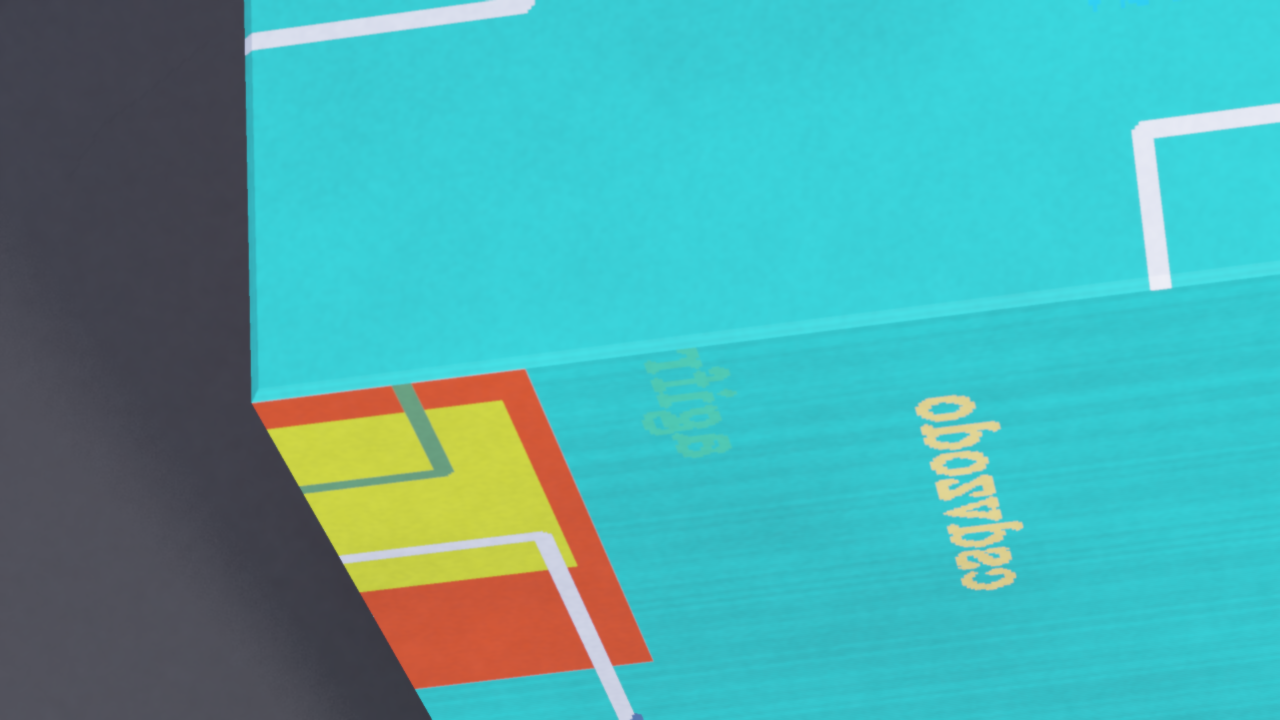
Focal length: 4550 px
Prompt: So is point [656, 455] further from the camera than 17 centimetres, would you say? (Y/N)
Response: Y.

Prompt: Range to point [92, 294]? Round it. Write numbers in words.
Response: Seventy-two centimetres.

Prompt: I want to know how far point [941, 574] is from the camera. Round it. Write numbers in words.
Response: Forty-one centimetres.

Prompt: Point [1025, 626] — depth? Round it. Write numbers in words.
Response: Forty-two centimetres.

